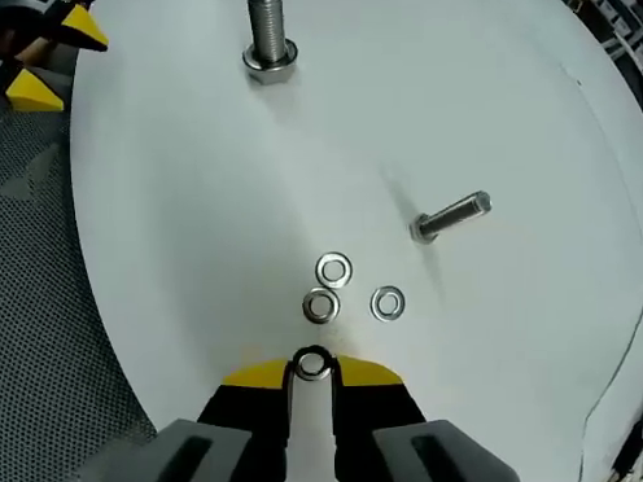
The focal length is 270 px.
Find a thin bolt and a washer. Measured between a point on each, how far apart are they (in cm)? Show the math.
Thin bolt: at (471, 207), depth: about 9.3 cm
Washer: at (332, 257), depth: about 14.5 cm
Difference across the image: about 5.5 cm
Depth difference = 14.5 - 9.3 = 5.2 cm
Straight-line distance = sqrt(difference across the image^2 + depth difference^2) = sqrt(5.5^2 + 5.2^2) = 7.6 cm
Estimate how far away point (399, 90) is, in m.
0.163
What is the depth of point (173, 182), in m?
0.153
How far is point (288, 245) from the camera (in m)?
0.146
